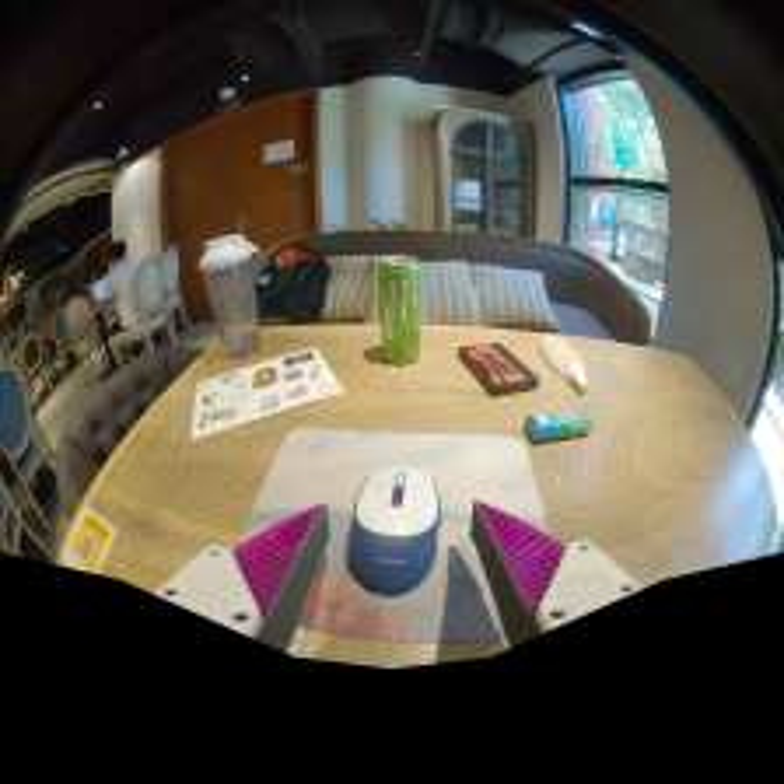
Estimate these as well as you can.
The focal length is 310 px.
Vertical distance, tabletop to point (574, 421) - 0.020 metres.
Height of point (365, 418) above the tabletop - 0.000 metres.
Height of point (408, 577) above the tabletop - 0.023 metres.
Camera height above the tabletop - 0.228 metres.
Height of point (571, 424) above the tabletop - 0.019 metres.
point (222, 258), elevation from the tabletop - 0.183 metres.
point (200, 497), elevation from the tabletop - 0.000 metres.
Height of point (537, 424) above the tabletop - 0.020 metres.
